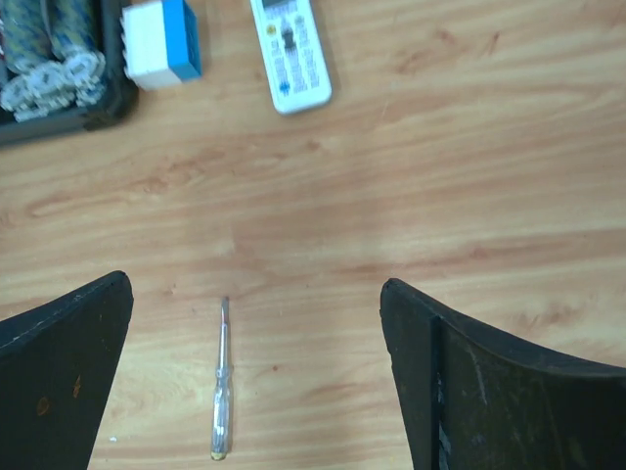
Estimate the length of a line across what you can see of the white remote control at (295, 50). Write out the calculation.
Physical size ~ 4.9 cm
Opposite edges: (263, 58), (320, 45)
Apparent size = sqrt((320 - 263)**2 + (58 - 45)**2) = 58 px
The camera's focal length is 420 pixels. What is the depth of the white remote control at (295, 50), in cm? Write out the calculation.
Depth = focal length * physical size / apparent size = 420 * 4.9 / 58 = 35.5 cm
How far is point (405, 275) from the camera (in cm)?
33.8
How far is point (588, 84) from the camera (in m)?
0.324
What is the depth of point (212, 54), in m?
0.390
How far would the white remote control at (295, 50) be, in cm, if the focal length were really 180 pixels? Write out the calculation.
Depth = focal length * physical size / apparent size = 180 * 4.9 / 58 = 15.2 cm
